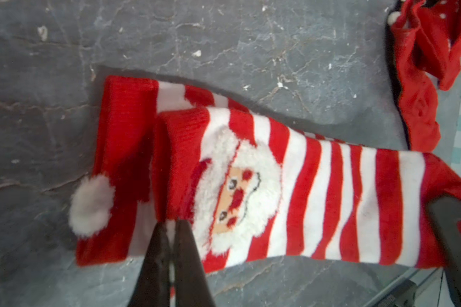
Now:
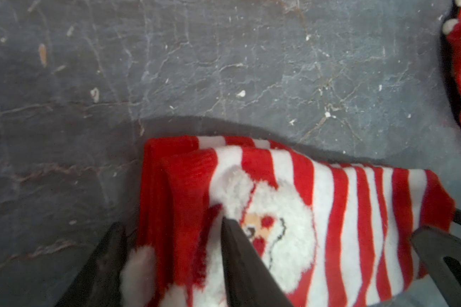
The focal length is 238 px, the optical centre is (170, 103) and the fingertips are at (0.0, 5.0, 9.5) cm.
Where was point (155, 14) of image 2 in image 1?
out of view
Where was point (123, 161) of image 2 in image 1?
[72, 105]
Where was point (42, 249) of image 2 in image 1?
out of view
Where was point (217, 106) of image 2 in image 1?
[172, 62]
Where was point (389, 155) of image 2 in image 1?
[335, 129]
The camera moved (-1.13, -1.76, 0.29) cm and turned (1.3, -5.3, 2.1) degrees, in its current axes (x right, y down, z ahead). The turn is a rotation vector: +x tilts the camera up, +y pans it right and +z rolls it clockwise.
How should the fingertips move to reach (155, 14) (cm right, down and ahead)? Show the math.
Same point in image 1: out of view, so can't triangulate
Depth ≈ 9.8 cm
Right of the camera ≈ -0.6 cm
Down from the camera ≈ -3.4 cm
From the fingertips = (right, down, depth) - fingertips = (-0.6, -3.4, 9.8) - (0.0, 5.0, 9.5) = (-0.6, -8.4, 0.3) cm
Between the fingers? no
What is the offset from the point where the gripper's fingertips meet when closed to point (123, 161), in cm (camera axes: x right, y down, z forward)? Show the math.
Same point in image 1: (72, 105)
Lens distortion: small, but non-square pixels can throw off triangulation
Depth ≈ 9.6 cm
Right of the camera = (x - centre x) * depth / focal length = (123 - 170) * 9.6 / 238 = -1.9 cm
Down from the camera = (y - centre y) * depth / focal length = (161 - 103) * 9.6 / 238 = 2.3 cm
From the fingertips = (right, down, depth) - fingertips = (-1.9, 2.3, 9.6) - (0.0, 5.0, 9.5) = (-1.9, -2.7, 0.1) cm
Between the fingers? no
